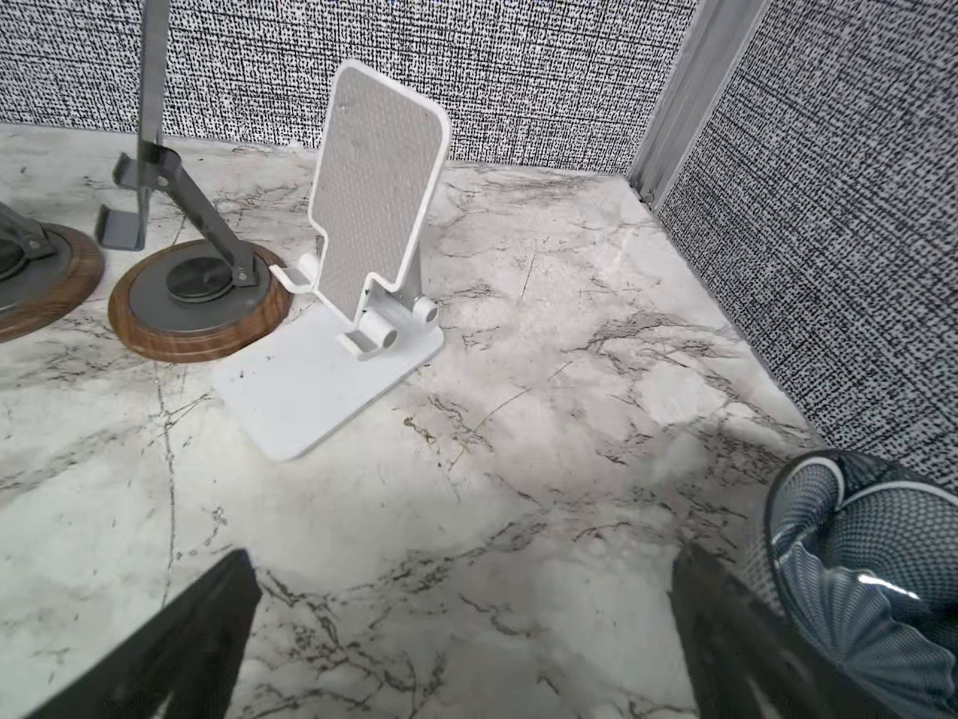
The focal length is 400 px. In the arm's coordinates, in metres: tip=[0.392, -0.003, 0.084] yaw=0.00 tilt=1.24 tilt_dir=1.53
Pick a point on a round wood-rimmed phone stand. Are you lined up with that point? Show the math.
Round wood-rimmed phone stand: pixel (180, 318)
Where the gripper would land, going straight down: (424, 642)
Gap right in the image: about -0.135 m
Gap up in the image: about 0.129 m
Image right, in the arm's axes = (cos(yaw), sin(yaw)) = (cos(0.00), sin(0.00)) = (1.000, 0.000)
Image up, in the arm's axes = (-sin(yaw), cos(yaw)) = (0.000, 1.000)
Move = gap right * image right + gap up * image up = -0.135 * (1.000, 0.000) + 0.129 * (0.000, 1.000) = (-0.135, 0.129) m
Goal = tip + move = (0.392, -0.003) + (-0.135, 0.129) = (0.257, 0.126) m
Distance to move = sqrt((-0.135)^2 + 0.129^2) = 0.187 m
Lined up (within 0.02 m)? 0.187 >= 0.02, so no
